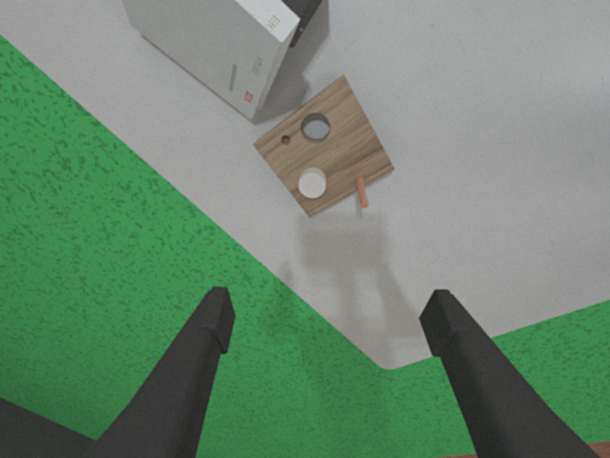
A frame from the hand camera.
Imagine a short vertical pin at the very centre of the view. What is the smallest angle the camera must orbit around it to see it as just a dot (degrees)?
34°.
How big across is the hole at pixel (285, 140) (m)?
0.007 m.
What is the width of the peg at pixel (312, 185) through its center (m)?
0.021 m.
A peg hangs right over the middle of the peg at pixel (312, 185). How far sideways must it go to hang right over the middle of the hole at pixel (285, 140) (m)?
0.037 m.
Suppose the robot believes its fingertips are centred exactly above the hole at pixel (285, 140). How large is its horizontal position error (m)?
0.043 m.
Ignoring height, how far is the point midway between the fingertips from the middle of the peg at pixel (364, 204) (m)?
0.023 m.
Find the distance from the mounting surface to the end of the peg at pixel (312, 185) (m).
0.011 m.
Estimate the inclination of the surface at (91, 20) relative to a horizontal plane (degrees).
0°.
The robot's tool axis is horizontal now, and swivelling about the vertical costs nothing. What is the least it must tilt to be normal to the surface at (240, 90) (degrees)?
43°.
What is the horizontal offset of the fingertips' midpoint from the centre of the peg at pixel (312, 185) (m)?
0.015 m.
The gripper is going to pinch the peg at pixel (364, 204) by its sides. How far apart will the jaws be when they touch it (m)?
0.005 m.
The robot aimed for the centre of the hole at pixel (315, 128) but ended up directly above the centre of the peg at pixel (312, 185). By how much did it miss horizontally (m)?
0.040 m.
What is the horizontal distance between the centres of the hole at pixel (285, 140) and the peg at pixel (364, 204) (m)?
0.064 m.
